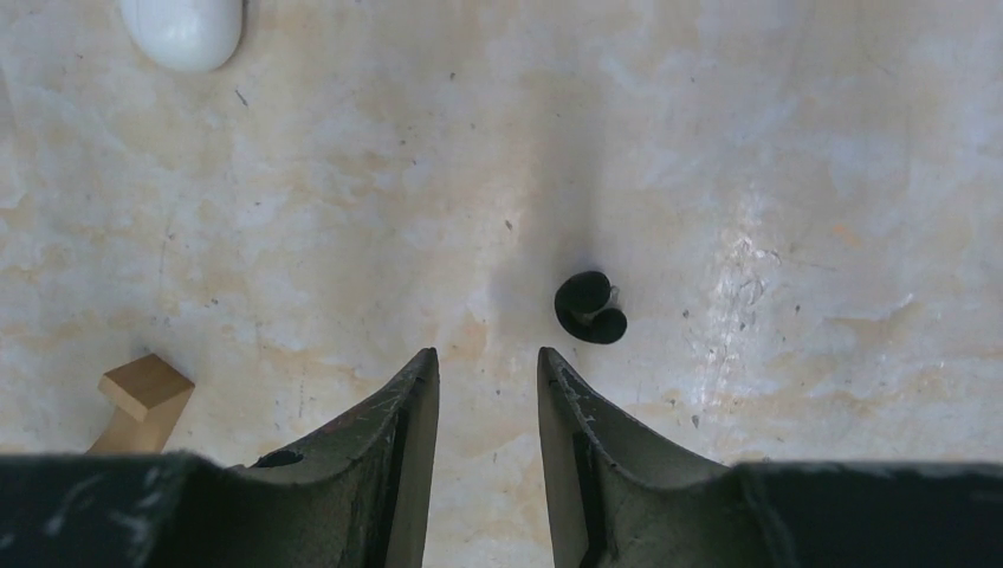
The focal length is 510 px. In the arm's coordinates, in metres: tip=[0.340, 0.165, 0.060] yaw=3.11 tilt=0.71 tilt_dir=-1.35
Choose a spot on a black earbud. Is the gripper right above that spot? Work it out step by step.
Black earbud: pixel (589, 308)
Going straight down, the gripper lands at: (515, 321)
Gap right in the image ≈ 0.027 m
Gap up in the image ≈ 0.008 m
Image right, in the arm's axes = (cos(yaw), sin(yaw)) = (cos(3.11), sin(3.11)) = (-1.000, 0.032)
Image up, in the arm's axes = (-sin(yaw), cos(yaw)) = (-0.032, -1.000)
Move = gap right × image right + gap up × image up = 0.027 × (-1.000, 0.032) + 0.008 × (-0.032, -1.000) = (-0.027, -0.007) m
Goal = tip + move = (0.340, 0.165) + (-0.027, -0.007) = (0.313, 0.158) m
Distance to move = √((-0.027)² + (-0.007)²) = 0.028 m
Lined up (within 0.02 m)? 0.028 ≥ 0.02, so no
